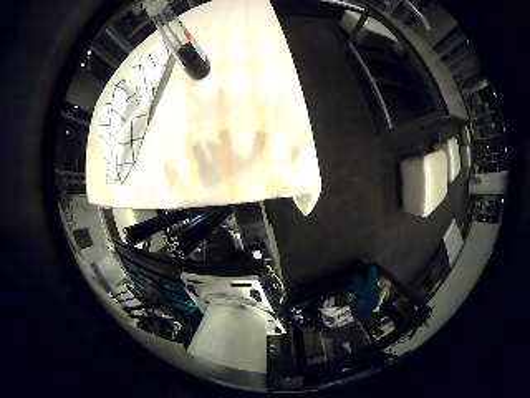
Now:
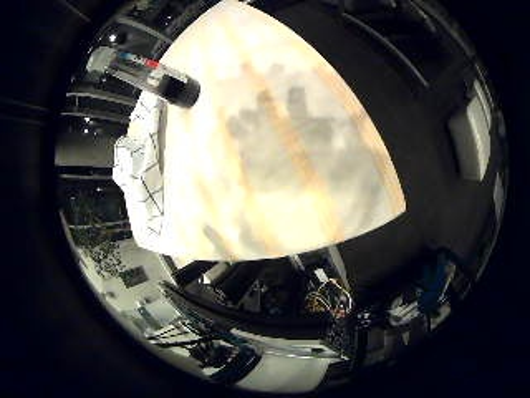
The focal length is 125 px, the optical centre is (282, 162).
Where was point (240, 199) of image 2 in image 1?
[218, 155]
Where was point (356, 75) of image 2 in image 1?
[333, 99]
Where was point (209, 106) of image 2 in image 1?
[214, 86]
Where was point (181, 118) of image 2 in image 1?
[185, 85]
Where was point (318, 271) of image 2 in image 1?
[256, 252]
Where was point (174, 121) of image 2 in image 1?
[177, 85]
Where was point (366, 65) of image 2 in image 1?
[345, 94]
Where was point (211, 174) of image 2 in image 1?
[199, 134]
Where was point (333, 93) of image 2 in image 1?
[296, 109]
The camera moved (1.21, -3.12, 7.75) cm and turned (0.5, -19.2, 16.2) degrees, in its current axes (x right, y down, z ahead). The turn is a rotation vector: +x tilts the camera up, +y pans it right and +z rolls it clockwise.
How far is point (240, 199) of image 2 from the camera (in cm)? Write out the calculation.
Match in image 1: (218, 155)
Lens distortion: small
Corrected for the turn = (218, 155) rotated by (-0.5, 19.2, -16.2) degrees = (265, 167)
Parallax in y = 167 - 199 = -32 px
Pixels from centre = 167 - 162 = 5 px
Depth = (focal length × move down - pixels from centre × move ahead) / parallax = (125 × (-3.12) - 5 × 7.75) / (-32) = (-390 - 38.75) / (-32) = -428.75 / (-32) = 13.4 cm
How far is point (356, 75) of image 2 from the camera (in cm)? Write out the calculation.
Match in image 1: (333, 99)
Lens distortion: too large to triangulate
Estimated depth ≈ 65.4 cm
